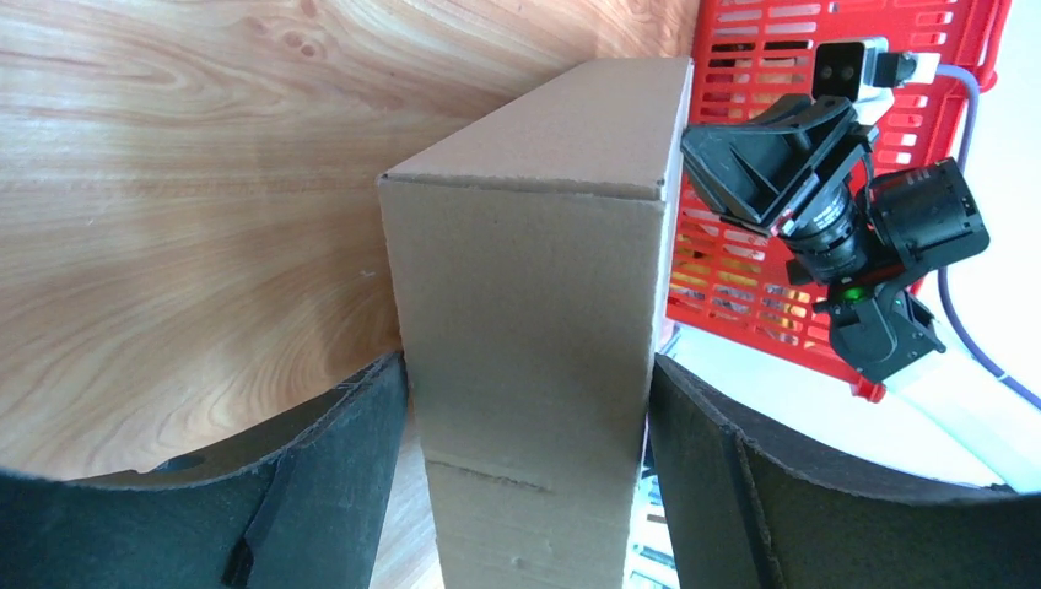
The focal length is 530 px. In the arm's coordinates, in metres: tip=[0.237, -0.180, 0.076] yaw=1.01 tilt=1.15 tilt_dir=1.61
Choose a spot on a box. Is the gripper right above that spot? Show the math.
Box: pixel (529, 207)
Going straight down, the gripper lands at: (334, 311)
Error right in the image ≈ -0.025 m (measured parallel to the ground, though from here the point appears right of the landing spot)
Error up in the image ≈ 0.049 m
Image right, in the arm's axes = (cos(yaw), sin(yaw)) = (cos(1.01), sin(1.01)) = (0.532, 0.847)
Image up, in the arm's axes = (-sin(yaw), cos(yaw)) = (-0.847, 0.532)
Move = error right × image right + error up × image up = -0.025 × (0.532, 0.847) + 0.049 × (-0.847, 0.532) = (-0.055, 0.005) m
Target = tip + move = (0.237, -0.180) + (-0.055, 0.005) = (0.182, -0.175) m
Length of the move = √((-0.055)² + 0.005²) = 0.055 m
Lined up (within 0.02 m)? 0.055 ≥ 0.02, so no
